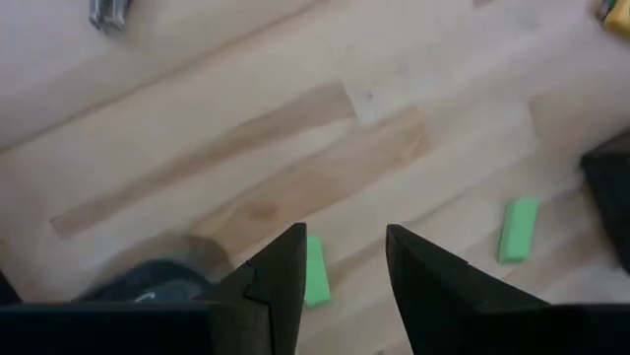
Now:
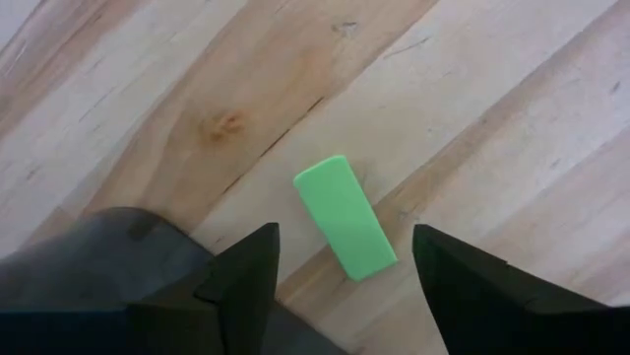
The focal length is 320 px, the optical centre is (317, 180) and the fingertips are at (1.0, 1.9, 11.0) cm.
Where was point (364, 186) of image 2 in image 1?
[324, 256]
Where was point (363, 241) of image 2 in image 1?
[317, 283]
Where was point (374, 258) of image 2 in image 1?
[319, 295]
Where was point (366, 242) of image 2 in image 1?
[318, 284]
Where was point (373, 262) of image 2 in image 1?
[319, 297]
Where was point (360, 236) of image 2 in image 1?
[316, 280]
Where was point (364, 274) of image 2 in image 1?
[314, 302]
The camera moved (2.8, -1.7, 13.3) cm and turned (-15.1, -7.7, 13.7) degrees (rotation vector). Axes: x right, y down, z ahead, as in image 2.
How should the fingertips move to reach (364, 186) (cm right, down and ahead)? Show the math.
Match in image 1: (324, 256)
Lens distortion: small
Corrected for the turn = (324, 256) rotated by (15.1, 7.7, -13.7) degrees = (374, 163)
Shift in y = 163 - 186 = -23 px
Pixels from centre = 163 - 180 = -17 px
Depth = (focal length * move down - pixels from centre * move ahead) / shift = (320 * (-1.7) - (-17) * 13.3) / (-23) = (-544 - (-226.1)) / (-23) = -317.9 / (-23) = 13.8 cm
Right of the camera = (x - centre x) * depth / focal length = (364 - 317) * 13.8 / 320 = 2.0 cm
Down from the camera = (y - centre y) * depth / focal length = (186 - 180) * 13.8 / 320 = 0.3 cm
From the fingertips = (right, down, depth) - fingertips = (2.0, 0.3, 13.8) - (1.0, 1.9, 11.0) = (1.0, -1.6, 2.8) cm
Between the fingers? no
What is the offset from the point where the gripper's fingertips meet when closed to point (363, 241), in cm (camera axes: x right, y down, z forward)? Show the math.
Match in image 1: (317, 283)
Lens distortion: small
Corrected for the turn = (317, 283) rotated by (15.1, 7.7, -13.7) degrees = (373, 189)
Shift in y = 189 - 241 = -52 px
Pixels from centre = 189 - 180 = 9 px
Depth = (focal length * move down - pixels from centre * move ahead) / shift = (320 * (-1.7) - 9 * 13.3) / (-52) = (-544 - 119.7) / (-52) = -663.7 / (-52) = 12.8 cm
Right of the camera = (x - centre x) * depth / focal length = (363 - 317) * 12.8 / 320 = 1.8 cm
Down from the camera = (y - centre y) * depth / focal length = (241 - 180) * 12.8 / 320 = 2.4 cm
From the fingertips = (right, down, depth) - fingertips = (1.8, 2.4, 12.8) - (1.0, 1.9, 11.0) = (0.8, 0.5, 1.8) cm
Between the fingers? no
